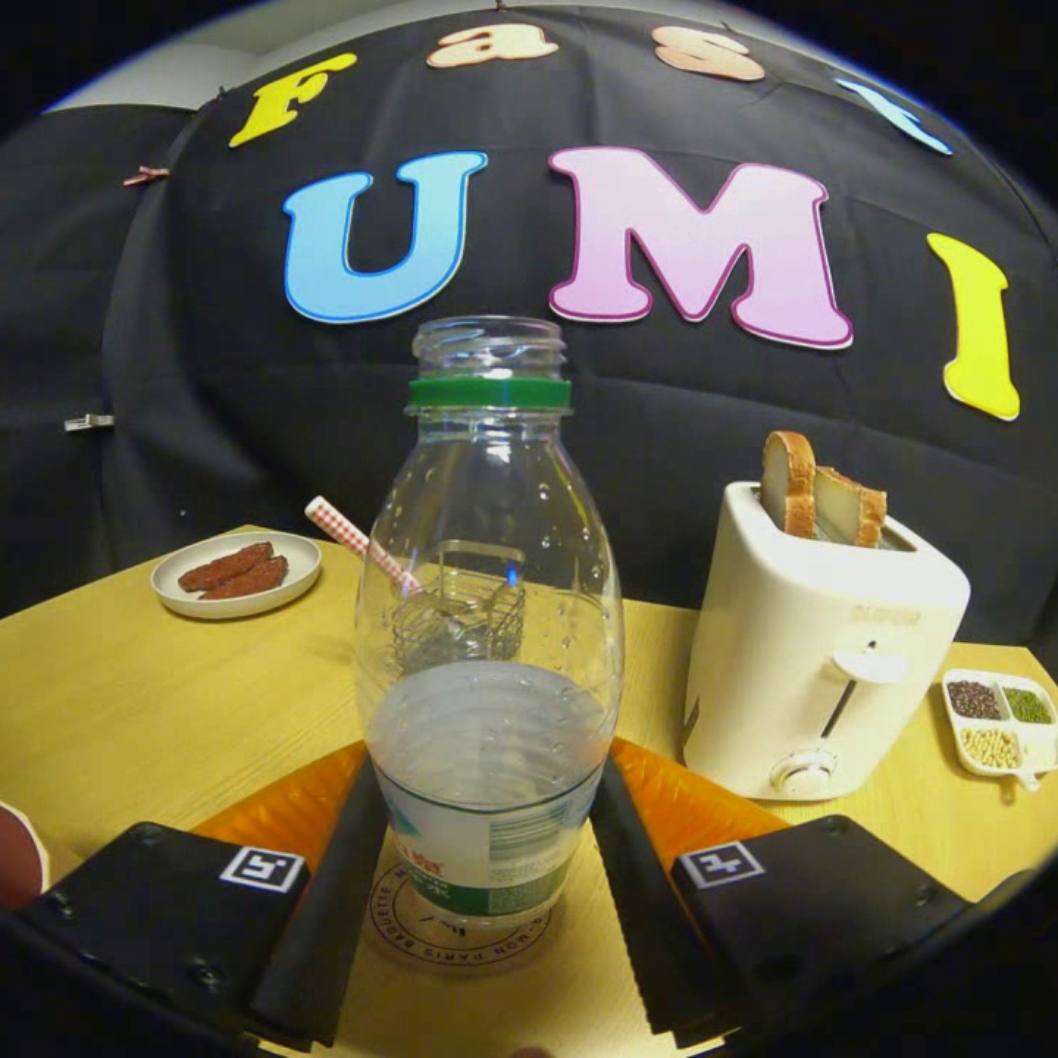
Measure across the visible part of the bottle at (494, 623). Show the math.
Physical size: about 5.5 cm
Edge pixels: (356, 623), (622, 623)
Size in the image = 622 - 356 = 266 px
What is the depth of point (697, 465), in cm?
47.0
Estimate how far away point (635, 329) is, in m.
0.44
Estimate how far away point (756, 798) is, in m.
0.19
